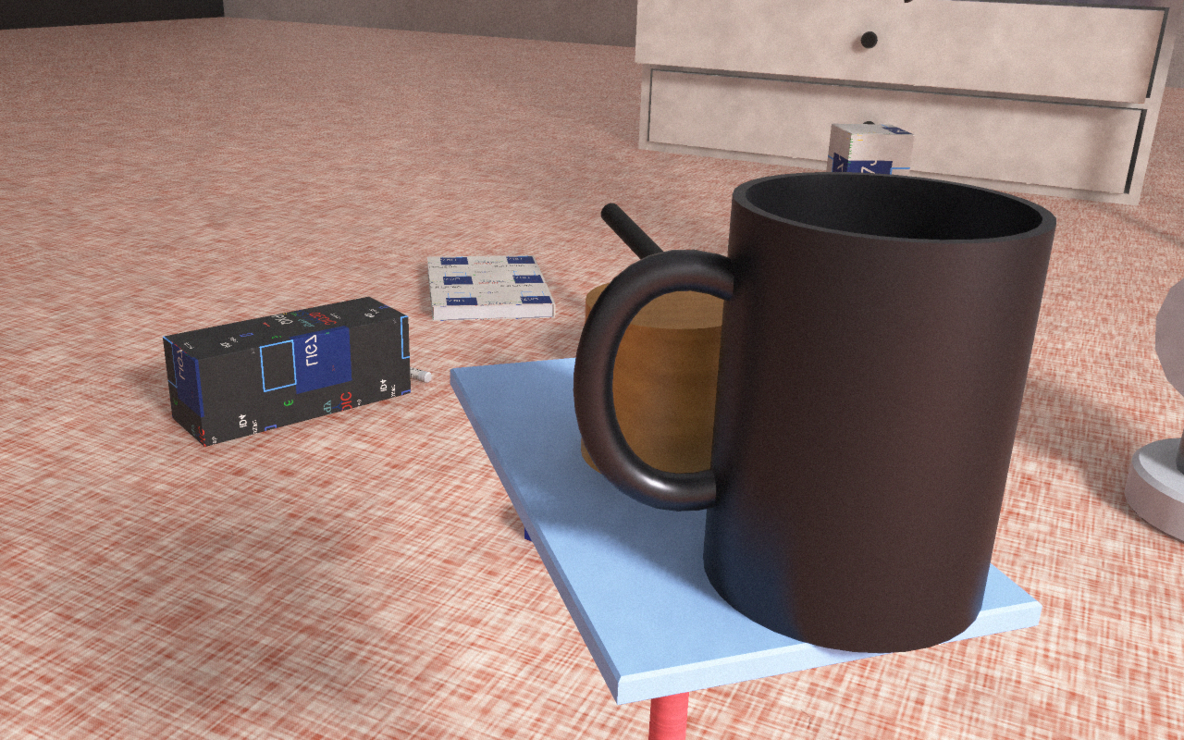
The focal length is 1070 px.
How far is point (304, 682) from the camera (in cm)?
58.7
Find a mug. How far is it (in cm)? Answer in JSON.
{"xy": [845, 399], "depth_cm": 23.5}
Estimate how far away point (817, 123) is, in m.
1.988
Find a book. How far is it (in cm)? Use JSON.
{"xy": [487, 289], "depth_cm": 120.6}
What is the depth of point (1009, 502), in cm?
80.7
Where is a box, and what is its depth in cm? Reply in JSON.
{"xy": [286, 368], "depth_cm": 87.6}
